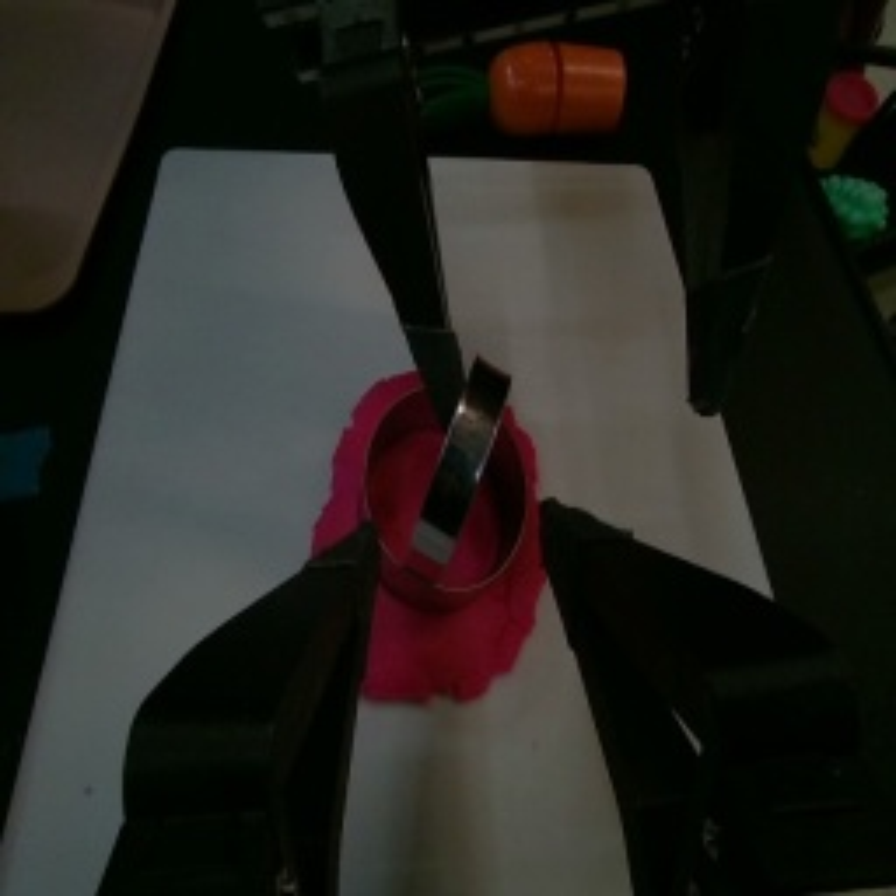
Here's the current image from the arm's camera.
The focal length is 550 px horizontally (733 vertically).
Give an estimate of the overall length of the orange toy. (in inches) Just the number.
2.9
